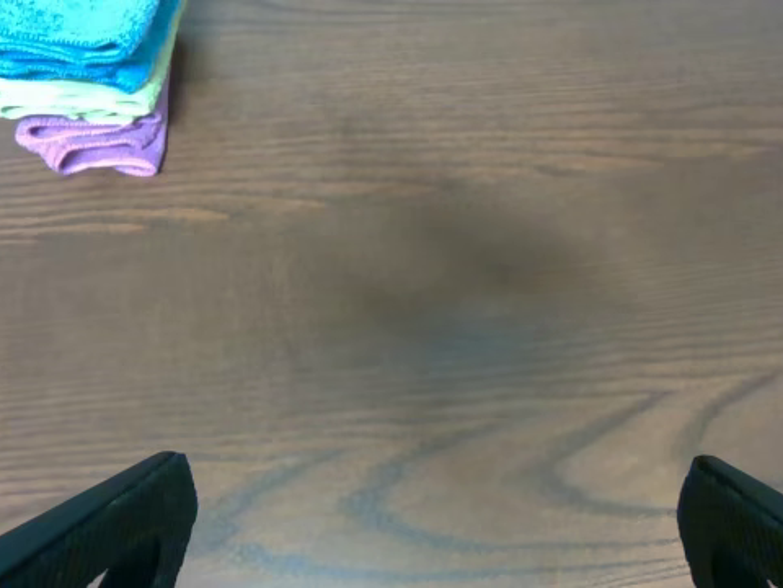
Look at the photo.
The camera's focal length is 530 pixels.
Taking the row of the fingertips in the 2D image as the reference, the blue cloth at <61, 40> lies above it.
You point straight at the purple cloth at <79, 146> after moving 10.1 in left and 0.1 in up.
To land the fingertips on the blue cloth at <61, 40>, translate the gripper 9.5 in left, 2.8 in up and 12.0 in forward.
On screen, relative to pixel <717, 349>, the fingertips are lower.
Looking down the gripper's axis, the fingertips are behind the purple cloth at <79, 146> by 12.4 in.
